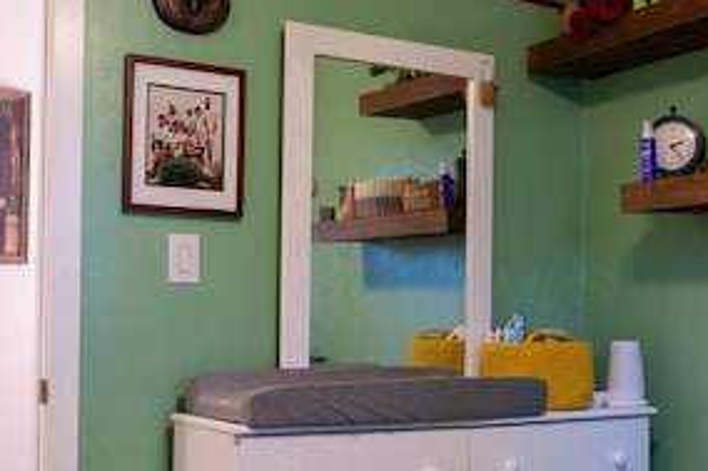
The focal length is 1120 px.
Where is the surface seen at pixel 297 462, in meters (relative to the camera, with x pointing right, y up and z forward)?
(-0.12, -0.48, 2.36)

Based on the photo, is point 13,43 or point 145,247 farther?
point 13,43

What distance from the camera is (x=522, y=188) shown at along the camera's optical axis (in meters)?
3.21

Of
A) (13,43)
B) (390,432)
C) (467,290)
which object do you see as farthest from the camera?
(13,43)

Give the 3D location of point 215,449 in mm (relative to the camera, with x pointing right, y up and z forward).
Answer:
(-294, -461, 2413)

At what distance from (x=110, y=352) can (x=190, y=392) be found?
20 cm

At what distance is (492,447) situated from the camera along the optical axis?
2.60 meters

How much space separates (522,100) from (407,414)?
1148mm

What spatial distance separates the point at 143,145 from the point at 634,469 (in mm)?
1466

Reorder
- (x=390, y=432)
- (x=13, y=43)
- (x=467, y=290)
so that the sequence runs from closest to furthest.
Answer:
(x=390, y=432) < (x=467, y=290) < (x=13, y=43)

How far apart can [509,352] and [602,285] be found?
0.53 meters

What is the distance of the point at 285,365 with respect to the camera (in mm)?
2789

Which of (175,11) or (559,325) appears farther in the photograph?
(559,325)

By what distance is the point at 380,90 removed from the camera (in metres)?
2.99

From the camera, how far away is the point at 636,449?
2.82m

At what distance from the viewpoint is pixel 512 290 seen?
3.17 metres

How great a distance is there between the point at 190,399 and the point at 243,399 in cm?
32

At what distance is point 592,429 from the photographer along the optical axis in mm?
2753

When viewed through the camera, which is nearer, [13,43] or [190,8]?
[190,8]

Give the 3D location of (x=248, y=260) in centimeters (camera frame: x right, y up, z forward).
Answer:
(-26, -6, 279)

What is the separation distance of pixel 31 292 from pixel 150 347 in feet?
3.54

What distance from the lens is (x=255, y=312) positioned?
9.16 feet

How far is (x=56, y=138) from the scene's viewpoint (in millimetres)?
2601
